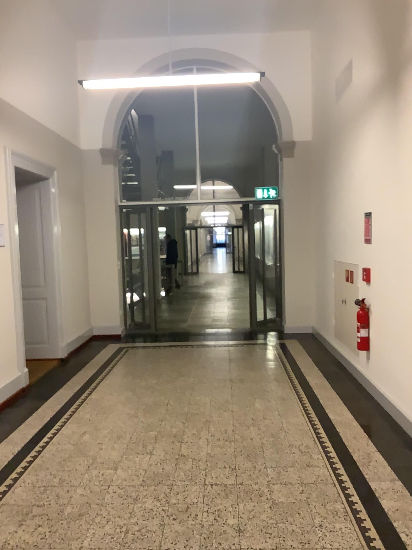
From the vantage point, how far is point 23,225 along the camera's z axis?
4.97 meters

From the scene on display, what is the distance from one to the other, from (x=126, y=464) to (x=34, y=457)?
684 millimetres

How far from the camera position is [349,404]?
4.10 m

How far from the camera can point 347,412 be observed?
3.91 m

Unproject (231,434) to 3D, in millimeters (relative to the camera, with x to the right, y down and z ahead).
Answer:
(207, 1277, 3551)

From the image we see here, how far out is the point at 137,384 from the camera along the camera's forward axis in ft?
15.8

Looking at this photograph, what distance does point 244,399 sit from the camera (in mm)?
4297

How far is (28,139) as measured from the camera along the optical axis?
4.88 metres

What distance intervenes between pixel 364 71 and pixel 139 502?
3.96m

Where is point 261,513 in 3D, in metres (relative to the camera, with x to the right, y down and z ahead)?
(0.31, 1.35, 2.54)

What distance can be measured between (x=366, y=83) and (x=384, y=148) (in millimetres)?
669

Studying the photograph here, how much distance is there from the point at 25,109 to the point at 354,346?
166 inches

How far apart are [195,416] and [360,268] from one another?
2173 mm

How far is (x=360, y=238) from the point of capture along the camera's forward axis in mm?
4555

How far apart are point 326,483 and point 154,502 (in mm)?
1045

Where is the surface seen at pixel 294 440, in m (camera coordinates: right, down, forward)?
(0.66, 1.27, 3.41)

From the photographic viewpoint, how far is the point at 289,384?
4.68 metres

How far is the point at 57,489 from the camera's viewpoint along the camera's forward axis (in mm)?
2824
